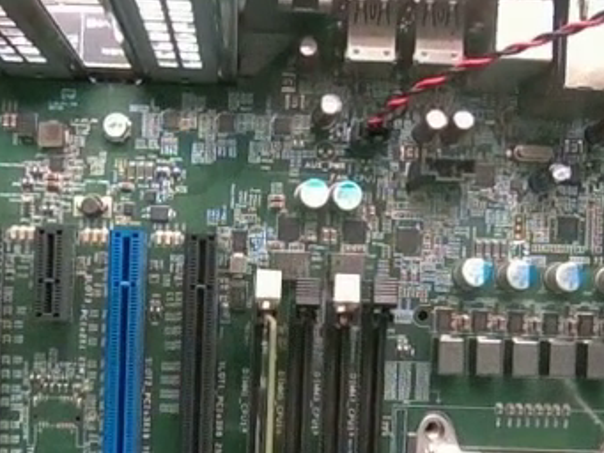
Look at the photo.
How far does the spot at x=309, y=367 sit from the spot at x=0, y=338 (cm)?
8.7 centimetres
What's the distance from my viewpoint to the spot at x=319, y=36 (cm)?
19.7 centimetres
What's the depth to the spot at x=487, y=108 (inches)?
8.1 inches
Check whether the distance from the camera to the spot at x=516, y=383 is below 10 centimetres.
nope
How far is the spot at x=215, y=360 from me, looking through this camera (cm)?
19.0 centimetres
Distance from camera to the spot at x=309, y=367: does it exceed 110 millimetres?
yep
